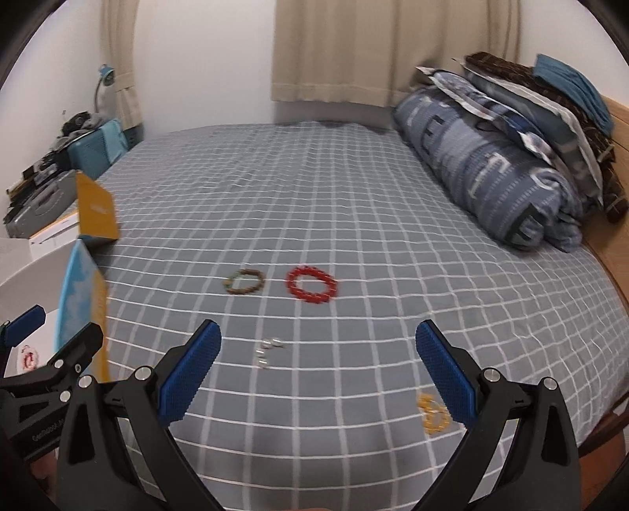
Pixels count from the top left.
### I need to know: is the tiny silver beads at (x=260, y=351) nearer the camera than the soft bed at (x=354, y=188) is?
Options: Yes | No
Yes

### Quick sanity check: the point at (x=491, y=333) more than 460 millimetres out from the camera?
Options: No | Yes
No

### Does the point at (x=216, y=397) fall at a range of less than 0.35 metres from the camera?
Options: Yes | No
Yes

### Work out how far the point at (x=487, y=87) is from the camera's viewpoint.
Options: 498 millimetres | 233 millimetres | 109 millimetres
498 millimetres

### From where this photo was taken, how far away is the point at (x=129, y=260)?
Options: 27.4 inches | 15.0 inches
15.0 inches

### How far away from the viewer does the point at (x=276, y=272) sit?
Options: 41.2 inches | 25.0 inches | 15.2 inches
15.2 inches

